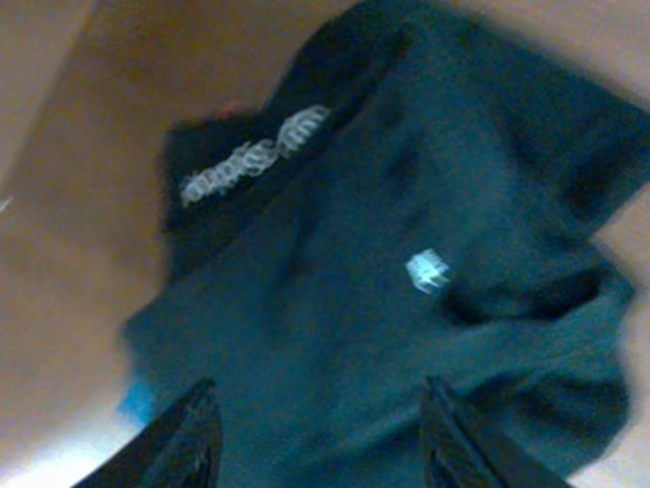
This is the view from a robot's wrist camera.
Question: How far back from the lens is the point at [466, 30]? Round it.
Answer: 0.31 m

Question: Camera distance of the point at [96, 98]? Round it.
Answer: 0.39 m

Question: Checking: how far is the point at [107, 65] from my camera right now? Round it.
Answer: 0.40 m

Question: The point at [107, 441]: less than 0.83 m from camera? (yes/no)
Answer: Yes

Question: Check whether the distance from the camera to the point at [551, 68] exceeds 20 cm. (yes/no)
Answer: Yes

